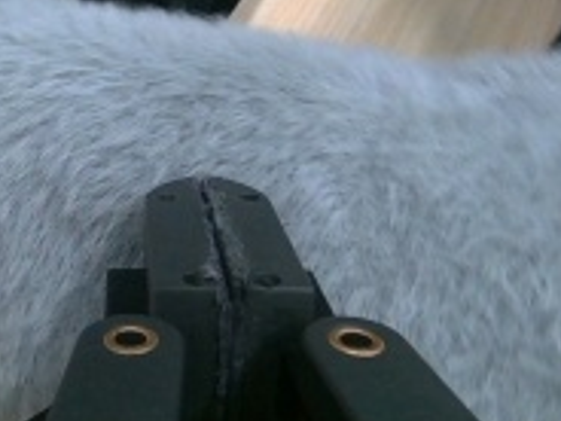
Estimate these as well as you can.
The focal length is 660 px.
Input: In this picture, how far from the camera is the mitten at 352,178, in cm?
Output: The depth of the mitten at 352,178 is 10.8 centimetres.
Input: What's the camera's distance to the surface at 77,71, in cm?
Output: From the lens, the surface at 77,71 is about 10.2 centimetres away.
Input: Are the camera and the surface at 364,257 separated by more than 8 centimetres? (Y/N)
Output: Y
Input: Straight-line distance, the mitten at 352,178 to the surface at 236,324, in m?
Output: Measured in 3D, the distance from the mitten at 352,178 to the surface at 236,324 is 0.039 metres.
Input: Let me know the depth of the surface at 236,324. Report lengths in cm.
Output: In camera coordinates, the surface at 236,324 has a depth of 7.9 centimetres.
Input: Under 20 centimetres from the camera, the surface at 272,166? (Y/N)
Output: Y
